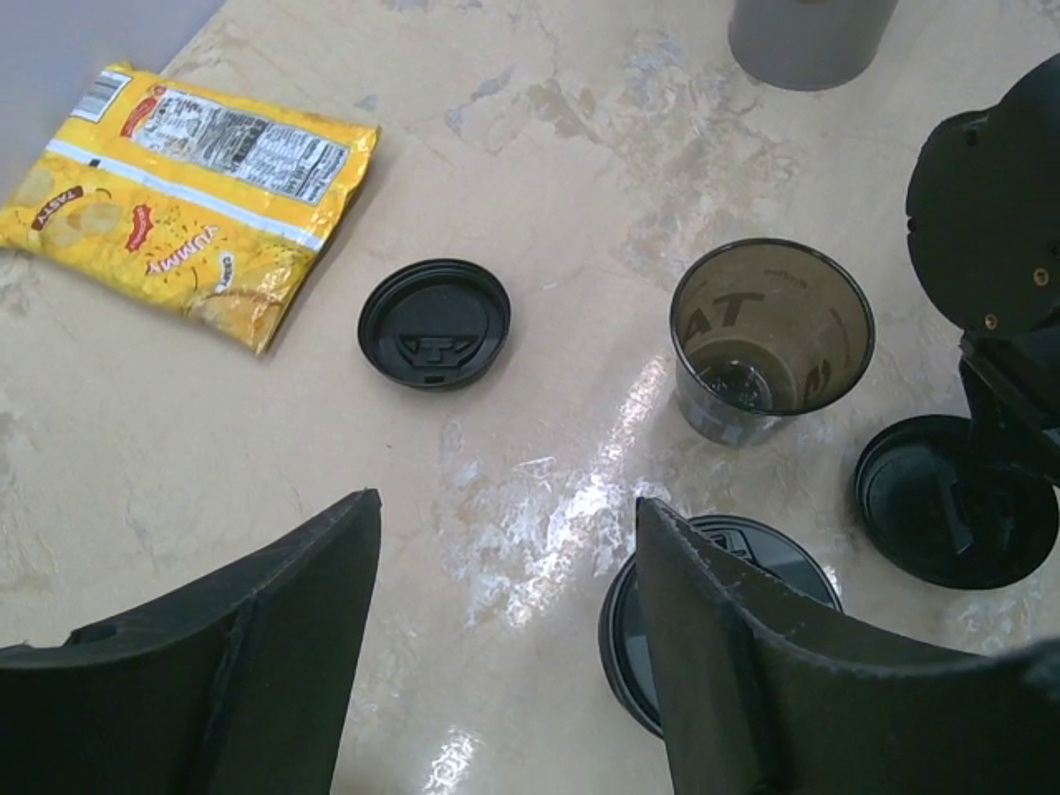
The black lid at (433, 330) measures 91 mm across.
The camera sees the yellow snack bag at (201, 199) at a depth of 425 mm.
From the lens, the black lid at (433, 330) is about 397 mm away.
